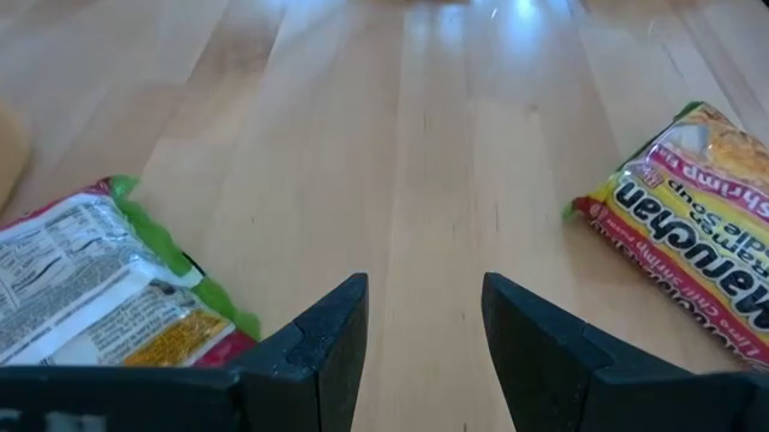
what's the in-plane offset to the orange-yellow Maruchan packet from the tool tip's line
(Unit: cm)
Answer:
The move is 12 centimetres right and 0 centimetres up.
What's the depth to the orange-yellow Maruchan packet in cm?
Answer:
It's about 18 centimetres away.
